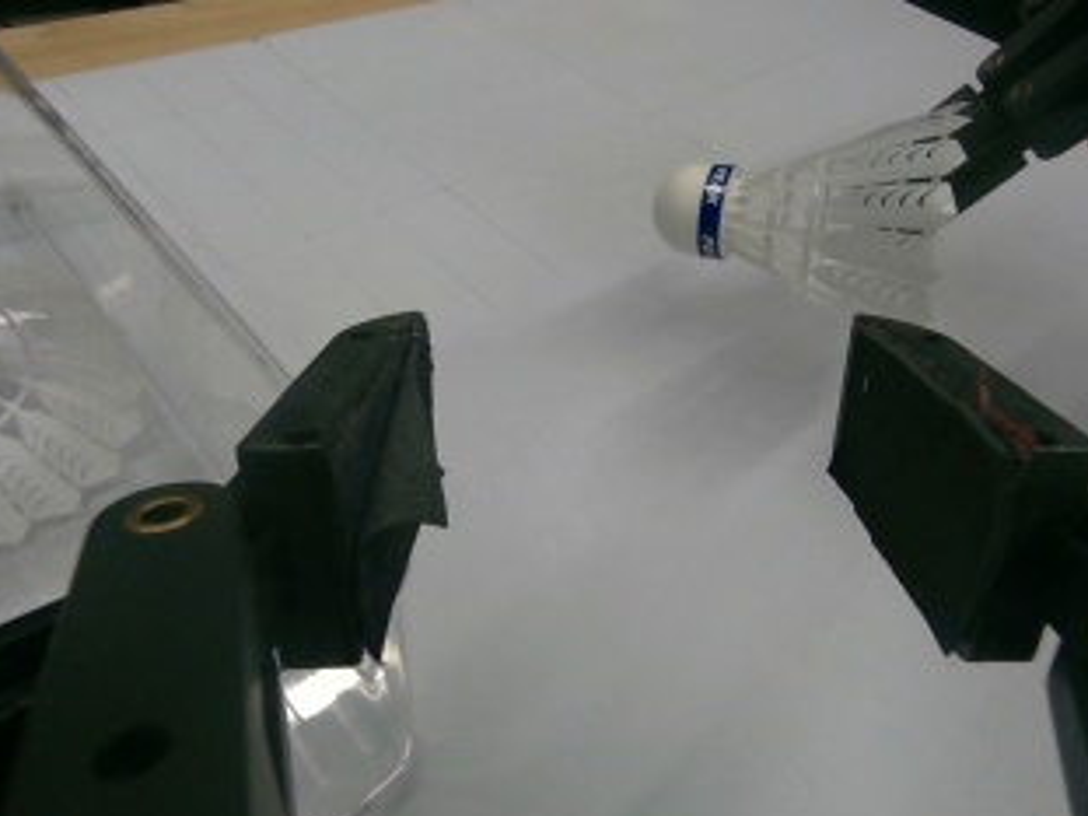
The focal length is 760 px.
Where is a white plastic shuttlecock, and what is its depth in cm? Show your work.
Location: (830, 218)
Edges: (669, 176), (953, 213)
Apparent span = √((953 − 669)² + (213 − 176)²) = 286 px
True span ≈ 7.4 cm
Distance from the camera = focal length × true span ÷ apparent span = 760 × 7.4 ÷ 286 = 19.7 cm
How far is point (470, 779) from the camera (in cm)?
15.9
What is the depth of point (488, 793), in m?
0.157
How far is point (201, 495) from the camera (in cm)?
7.5
